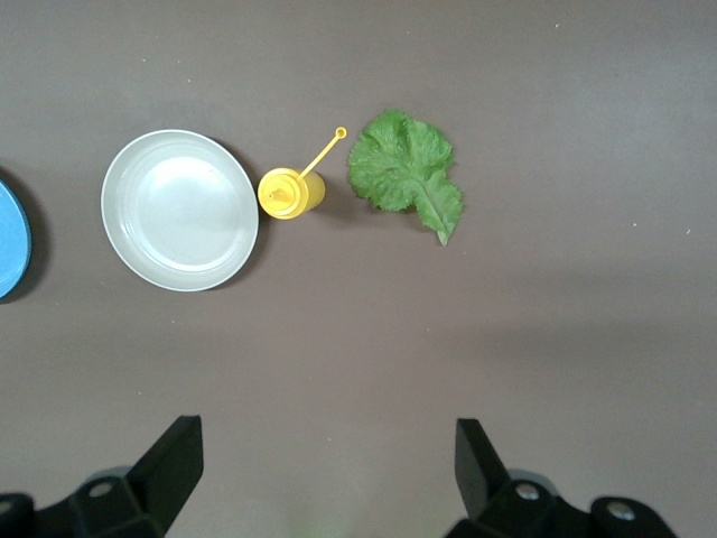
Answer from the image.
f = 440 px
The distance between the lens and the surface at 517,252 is 537mm.
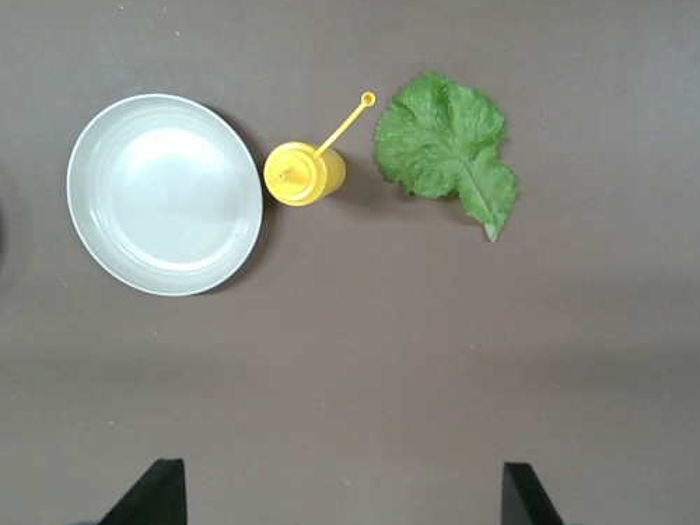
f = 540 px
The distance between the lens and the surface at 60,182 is 586mm.
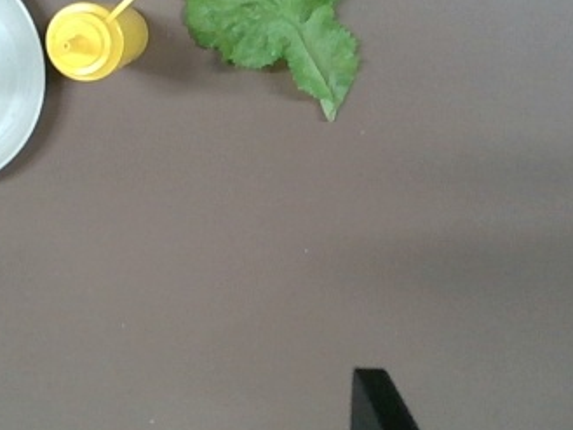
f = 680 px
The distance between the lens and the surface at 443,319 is 608mm.
